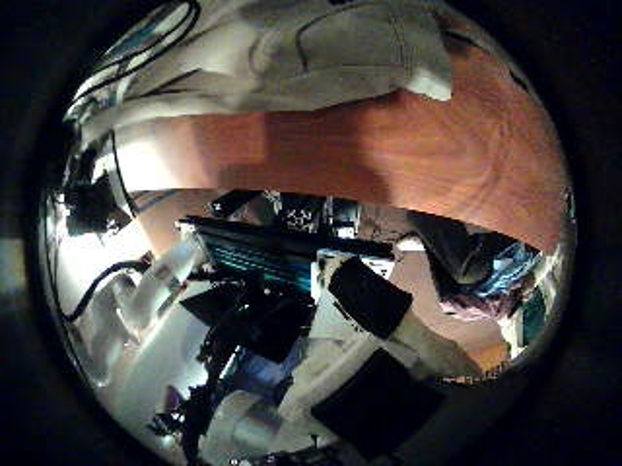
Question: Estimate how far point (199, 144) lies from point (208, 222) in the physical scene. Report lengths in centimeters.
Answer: Roughly 25.3 cm.

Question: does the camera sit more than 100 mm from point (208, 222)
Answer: Yes.

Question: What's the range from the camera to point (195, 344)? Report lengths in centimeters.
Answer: Roughly 49.1 cm.

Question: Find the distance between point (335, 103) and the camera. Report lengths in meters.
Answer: Roughly 0.089 m.

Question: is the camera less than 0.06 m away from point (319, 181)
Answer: No.

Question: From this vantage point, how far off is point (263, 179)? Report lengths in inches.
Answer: Roughly 5.9 in.

